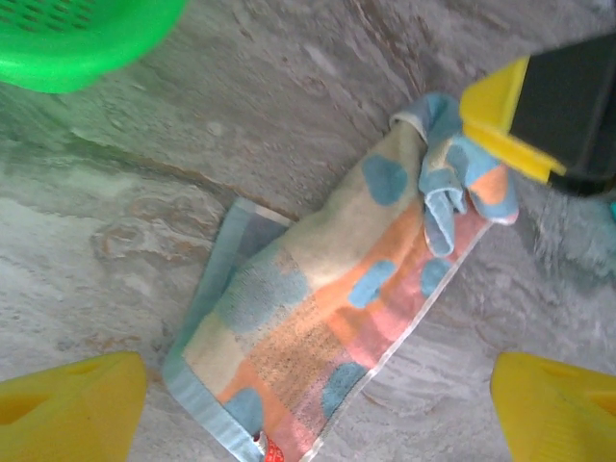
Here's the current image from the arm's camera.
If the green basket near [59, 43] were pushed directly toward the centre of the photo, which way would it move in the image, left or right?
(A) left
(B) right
(B)
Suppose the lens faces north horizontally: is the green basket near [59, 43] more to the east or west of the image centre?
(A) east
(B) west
(B)
